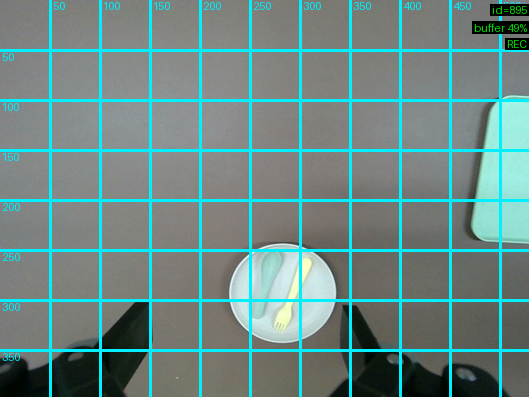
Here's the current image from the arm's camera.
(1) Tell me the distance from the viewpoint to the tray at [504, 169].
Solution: 58.8 cm
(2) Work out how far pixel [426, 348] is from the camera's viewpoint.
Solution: 64.2 cm
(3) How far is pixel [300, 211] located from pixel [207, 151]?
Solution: 20.3 cm
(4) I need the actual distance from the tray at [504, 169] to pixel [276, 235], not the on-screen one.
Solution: 43.9 cm
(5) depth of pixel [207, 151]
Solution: 57.8 cm
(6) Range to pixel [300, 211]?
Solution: 59.9 cm
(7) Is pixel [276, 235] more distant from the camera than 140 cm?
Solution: no
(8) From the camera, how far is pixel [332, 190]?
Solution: 59.3 cm
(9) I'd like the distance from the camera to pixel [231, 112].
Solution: 56.9 cm
